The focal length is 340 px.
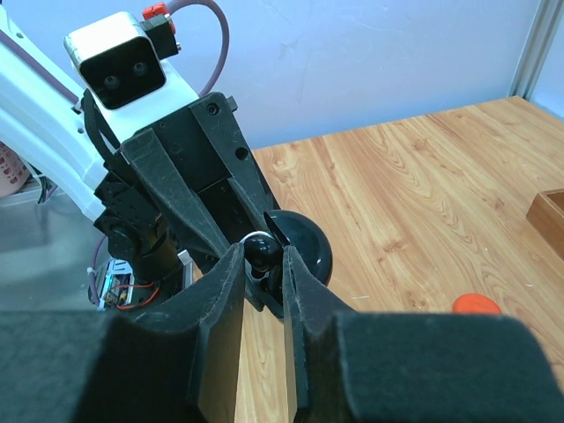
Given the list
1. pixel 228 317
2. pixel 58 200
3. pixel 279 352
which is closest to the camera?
pixel 228 317

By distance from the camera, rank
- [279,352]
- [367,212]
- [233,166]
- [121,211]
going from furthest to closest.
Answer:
[367,212] → [279,352] → [121,211] → [233,166]

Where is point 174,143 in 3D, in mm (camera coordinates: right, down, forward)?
(-65, -41, 213)

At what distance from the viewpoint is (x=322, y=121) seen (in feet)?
2.40

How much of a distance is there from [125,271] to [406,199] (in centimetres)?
44.4

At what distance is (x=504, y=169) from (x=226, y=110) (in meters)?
0.54

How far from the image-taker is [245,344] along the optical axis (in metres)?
0.40

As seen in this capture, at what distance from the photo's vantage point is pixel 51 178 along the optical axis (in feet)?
1.22

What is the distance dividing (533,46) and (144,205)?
808 millimetres

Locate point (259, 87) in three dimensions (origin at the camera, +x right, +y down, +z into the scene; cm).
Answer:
(-3.8, -23.5, 66.2)

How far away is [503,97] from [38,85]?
34.47 inches

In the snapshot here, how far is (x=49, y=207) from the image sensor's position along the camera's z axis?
64.8 cm

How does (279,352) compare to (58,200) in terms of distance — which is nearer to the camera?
(279,352)

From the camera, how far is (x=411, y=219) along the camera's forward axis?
20.05 inches

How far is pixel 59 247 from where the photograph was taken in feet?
1.84

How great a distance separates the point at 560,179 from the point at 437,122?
0.24 metres

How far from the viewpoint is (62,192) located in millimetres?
678

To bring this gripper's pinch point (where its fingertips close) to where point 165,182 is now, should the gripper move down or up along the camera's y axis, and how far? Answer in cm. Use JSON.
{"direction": "up", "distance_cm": 3.5}

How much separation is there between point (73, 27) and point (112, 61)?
0.46 meters

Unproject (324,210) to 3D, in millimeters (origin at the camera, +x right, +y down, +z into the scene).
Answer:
(72, 2, 549)

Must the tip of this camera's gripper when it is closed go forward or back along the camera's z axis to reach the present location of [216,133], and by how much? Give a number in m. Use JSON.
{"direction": "forward", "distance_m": 0.056}

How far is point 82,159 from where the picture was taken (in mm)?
327

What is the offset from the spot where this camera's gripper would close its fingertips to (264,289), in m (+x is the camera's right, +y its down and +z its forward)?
(-0.001, 0.019, 0.015)

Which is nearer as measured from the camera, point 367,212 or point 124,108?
point 124,108

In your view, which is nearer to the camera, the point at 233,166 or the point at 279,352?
the point at 233,166

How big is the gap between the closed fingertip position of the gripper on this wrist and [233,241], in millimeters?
97

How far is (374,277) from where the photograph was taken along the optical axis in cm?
44.4
